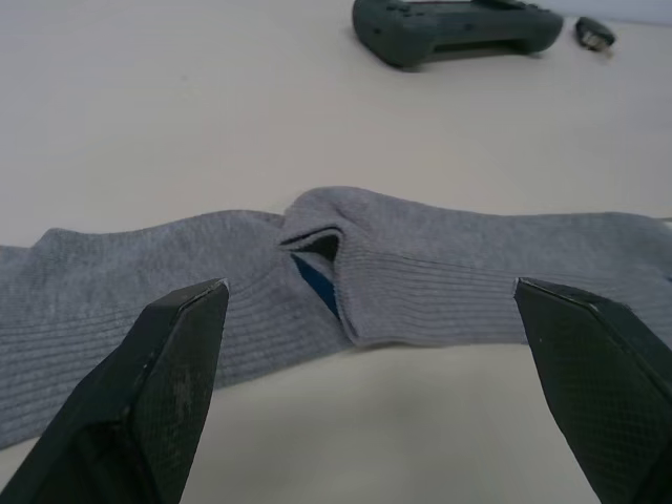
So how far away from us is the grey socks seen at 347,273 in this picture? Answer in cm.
15.6 cm
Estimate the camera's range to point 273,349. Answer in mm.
138 mm
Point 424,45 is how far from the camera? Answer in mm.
318 mm
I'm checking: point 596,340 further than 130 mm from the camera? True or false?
False
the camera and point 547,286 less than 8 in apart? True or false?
True
